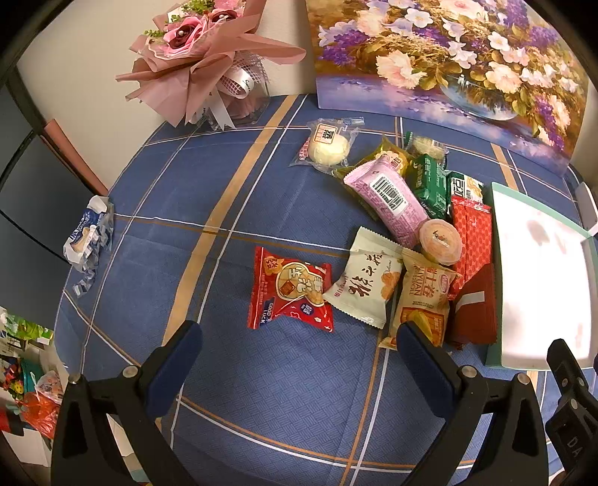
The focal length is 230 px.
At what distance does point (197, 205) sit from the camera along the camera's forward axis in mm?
316

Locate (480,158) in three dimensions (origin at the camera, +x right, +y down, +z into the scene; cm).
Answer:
(30.9, -16.5, 26.9)

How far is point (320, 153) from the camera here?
0.898 ft

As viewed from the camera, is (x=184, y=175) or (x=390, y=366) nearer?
(x=390, y=366)

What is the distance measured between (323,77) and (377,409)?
49.2 cm

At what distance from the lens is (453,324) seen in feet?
0.522

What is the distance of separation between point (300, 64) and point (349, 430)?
1.985 ft

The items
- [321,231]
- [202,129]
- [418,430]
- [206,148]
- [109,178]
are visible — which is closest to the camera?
[418,430]

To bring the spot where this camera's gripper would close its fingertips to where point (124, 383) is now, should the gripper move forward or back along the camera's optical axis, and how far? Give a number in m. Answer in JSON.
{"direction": "back", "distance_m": 0.077}

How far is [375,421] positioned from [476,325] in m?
0.122

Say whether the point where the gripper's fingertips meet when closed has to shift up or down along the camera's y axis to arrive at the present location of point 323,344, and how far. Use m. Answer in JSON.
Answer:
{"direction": "down", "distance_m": 0.048}

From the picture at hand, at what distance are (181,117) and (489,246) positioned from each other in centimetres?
48.0

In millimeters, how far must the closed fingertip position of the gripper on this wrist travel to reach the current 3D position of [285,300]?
52

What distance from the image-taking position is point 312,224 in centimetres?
26.5

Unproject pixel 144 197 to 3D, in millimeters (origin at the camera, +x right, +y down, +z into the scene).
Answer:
(-297, -114, 363)

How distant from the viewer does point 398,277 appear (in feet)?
0.664

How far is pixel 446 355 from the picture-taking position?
70 mm

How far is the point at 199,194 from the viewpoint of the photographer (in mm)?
328

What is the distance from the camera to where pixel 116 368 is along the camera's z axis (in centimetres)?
21.9

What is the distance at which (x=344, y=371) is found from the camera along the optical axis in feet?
0.620

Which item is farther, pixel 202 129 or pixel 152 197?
pixel 202 129

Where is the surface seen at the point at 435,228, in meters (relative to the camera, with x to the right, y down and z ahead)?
(0.136, -0.028, 0.197)

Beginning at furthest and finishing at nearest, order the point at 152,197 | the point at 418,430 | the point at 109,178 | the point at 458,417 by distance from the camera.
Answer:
the point at 109,178 → the point at 152,197 → the point at 418,430 → the point at 458,417

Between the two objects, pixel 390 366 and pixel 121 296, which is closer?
pixel 390 366

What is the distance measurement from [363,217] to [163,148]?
484 millimetres

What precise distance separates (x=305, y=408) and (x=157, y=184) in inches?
17.25

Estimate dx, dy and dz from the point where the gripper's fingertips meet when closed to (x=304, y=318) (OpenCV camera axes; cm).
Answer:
(0.6, 2.1, 7.1)
